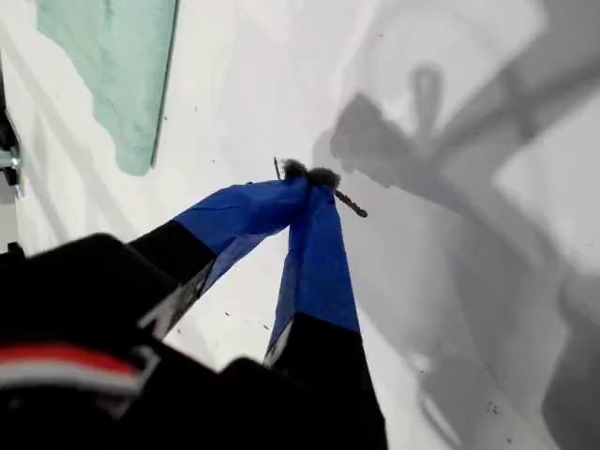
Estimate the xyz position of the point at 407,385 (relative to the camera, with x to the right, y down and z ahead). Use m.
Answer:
(0.044, 0.064, 0.183)

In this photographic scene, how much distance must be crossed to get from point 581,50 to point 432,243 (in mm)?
69

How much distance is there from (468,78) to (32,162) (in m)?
0.592

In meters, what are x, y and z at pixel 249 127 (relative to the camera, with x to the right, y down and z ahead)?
(-0.022, -0.045, 0.212)

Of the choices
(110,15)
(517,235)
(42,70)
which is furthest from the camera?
(42,70)

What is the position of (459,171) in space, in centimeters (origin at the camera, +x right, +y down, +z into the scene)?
(5.0, -1.7, 14.1)

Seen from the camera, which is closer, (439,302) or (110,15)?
(439,302)

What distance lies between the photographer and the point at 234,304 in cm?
26.4

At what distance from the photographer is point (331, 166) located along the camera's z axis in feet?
0.588

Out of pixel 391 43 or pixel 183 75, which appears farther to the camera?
pixel 183 75

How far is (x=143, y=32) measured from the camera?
24.5 cm

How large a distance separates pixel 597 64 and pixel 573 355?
7.9 centimetres

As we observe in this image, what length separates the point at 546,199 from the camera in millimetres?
125

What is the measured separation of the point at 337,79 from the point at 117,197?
265mm

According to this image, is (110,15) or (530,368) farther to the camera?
(110,15)

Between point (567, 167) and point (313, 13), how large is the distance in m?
0.100

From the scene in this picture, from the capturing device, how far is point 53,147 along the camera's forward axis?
486mm

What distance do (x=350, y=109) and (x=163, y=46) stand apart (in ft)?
0.425

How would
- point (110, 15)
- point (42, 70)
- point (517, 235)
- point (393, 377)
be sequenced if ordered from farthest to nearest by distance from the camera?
1. point (42, 70)
2. point (110, 15)
3. point (393, 377)
4. point (517, 235)

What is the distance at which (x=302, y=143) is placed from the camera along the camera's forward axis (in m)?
0.188

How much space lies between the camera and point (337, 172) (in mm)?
178

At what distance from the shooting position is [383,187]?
6.45 inches

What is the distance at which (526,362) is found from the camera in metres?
0.143
